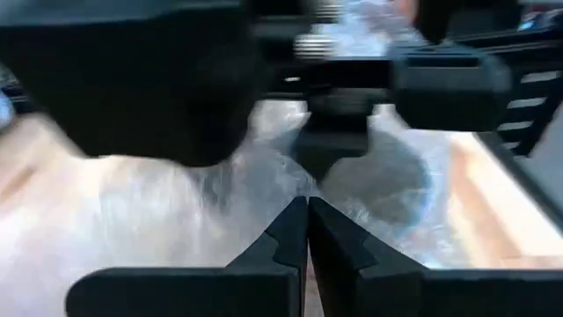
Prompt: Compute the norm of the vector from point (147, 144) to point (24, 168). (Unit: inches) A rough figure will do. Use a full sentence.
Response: The real-world distance between point (147, 144) and point (24, 168) is approximately 15 inches.

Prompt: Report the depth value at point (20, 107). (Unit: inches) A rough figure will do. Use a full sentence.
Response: In this image, the depth of point (20, 107) is roughly 18 inches.

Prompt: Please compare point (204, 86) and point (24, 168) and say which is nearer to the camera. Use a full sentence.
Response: Of point (204, 86) and point (24, 168), nearest the camera position is point (204, 86).

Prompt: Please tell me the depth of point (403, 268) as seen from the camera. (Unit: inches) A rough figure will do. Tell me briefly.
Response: From the lens, point (403, 268) is about 2 inches away.

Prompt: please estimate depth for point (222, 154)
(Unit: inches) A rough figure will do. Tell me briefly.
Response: The camera's distance to point (222, 154) comes out to 3 inches.

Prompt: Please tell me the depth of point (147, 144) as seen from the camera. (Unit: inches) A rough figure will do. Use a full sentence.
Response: As far as I can tell, point (147, 144) is 3 inches from the camera.

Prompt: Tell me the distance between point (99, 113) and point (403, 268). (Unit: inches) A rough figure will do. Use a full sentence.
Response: The direct distance between point (99, 113) and point (403, 268) works out to 3 inches.

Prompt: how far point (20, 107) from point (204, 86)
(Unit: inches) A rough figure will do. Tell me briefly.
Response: The distance of point (20, 107) from point (204, 86) is about 22 inches.

